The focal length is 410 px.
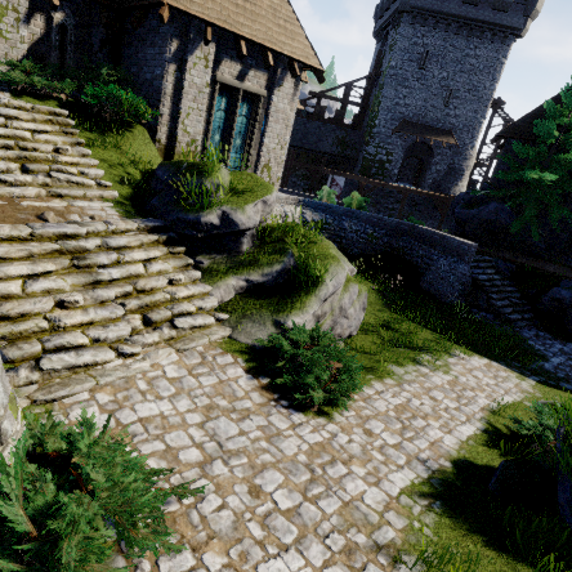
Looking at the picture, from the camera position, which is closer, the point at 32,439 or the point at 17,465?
the point at 17,465

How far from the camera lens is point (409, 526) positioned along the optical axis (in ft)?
18.4

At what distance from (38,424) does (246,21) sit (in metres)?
13.7

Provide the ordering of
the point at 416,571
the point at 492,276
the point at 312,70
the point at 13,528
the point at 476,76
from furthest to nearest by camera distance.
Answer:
the point at 476,76, the point at 492,276, the point at 312,70, the point at 416,571, the point at 13,528

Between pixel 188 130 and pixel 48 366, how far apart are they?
9900 mm

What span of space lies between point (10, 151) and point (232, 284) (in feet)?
18.1

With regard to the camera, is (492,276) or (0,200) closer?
(0,200)

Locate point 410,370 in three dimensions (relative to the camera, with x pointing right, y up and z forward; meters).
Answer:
(3.06, -2.10, 10.70)

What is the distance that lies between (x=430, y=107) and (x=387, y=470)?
127ft

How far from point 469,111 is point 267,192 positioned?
35.6 meters

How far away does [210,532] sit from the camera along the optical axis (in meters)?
4.53

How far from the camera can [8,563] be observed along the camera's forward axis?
2713mm

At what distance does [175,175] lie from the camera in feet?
33.8

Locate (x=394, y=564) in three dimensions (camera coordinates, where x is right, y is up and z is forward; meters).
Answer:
(1.23, -3.21, 4.95)

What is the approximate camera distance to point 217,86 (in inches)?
530

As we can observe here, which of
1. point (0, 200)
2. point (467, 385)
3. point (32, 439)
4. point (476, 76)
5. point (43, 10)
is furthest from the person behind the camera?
point (476, 76)

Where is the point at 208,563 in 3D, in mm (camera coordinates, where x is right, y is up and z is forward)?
(-809, -2817, 4194)

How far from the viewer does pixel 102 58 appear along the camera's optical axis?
13.2m

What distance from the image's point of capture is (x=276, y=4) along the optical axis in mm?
14650

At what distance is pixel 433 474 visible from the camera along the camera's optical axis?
684 centimetres

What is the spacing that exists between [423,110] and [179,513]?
4095 cm

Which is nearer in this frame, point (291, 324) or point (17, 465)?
point (17, 465)

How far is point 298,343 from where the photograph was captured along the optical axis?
27.7 ft
